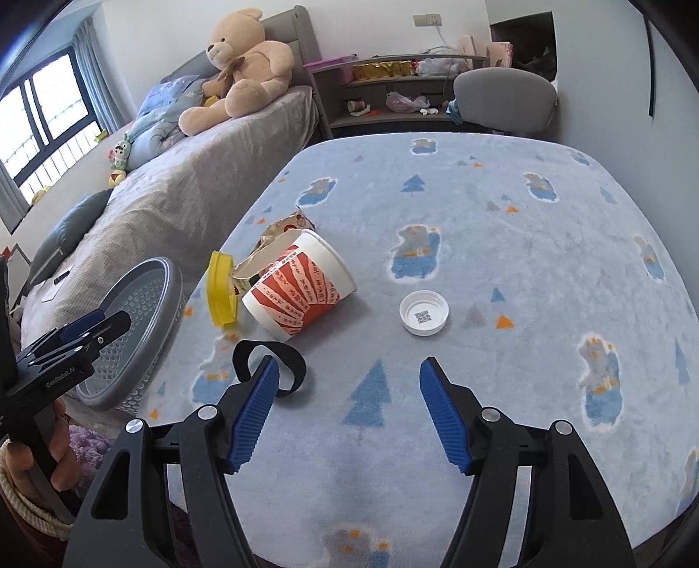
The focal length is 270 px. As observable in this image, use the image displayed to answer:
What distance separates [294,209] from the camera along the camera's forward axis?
378 millimetres

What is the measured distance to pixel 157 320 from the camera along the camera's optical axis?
251 millimetres

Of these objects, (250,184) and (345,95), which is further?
(345,95)

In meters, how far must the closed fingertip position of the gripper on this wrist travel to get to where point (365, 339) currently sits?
0.093

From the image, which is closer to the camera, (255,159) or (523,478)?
(523,478)

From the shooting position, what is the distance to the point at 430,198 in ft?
1.075

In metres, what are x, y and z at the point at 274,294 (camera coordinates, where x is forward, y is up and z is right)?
(0.200, -0.001, -0.058)

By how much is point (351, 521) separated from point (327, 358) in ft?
0.431

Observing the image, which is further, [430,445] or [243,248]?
[243,248]

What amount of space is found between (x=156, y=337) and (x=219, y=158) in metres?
0.773

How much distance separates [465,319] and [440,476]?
12.7 cm

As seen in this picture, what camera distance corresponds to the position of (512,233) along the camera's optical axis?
259mm

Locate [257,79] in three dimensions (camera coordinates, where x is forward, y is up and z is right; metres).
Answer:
(1.093, 1.205, -0.523)

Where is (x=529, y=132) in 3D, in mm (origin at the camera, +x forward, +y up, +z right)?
(634, 542, 605)

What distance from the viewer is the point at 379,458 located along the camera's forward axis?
0.518 feet

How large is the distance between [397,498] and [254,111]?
1.351 meters

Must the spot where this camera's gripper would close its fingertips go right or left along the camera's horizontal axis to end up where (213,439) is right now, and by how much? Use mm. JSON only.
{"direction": "left", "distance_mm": 41}

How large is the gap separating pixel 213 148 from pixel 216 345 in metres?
0.815

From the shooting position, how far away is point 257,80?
109.4 centimetres

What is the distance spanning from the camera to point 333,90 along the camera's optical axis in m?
1.130

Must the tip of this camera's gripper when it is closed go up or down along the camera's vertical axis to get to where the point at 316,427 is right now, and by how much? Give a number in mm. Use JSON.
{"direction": "down", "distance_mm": 63}

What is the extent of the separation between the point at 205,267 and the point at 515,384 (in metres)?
0.863

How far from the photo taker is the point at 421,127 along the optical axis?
41.98 inches

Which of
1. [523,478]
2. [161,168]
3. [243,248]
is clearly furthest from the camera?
[161,168]

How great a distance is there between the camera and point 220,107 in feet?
3.513

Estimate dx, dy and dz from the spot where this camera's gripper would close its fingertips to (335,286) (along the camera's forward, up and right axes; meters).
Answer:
(0.082, 0.042, -0.013)

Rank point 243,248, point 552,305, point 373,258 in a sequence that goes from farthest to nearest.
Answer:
point 243,248 → point 373,258 → point 552,305
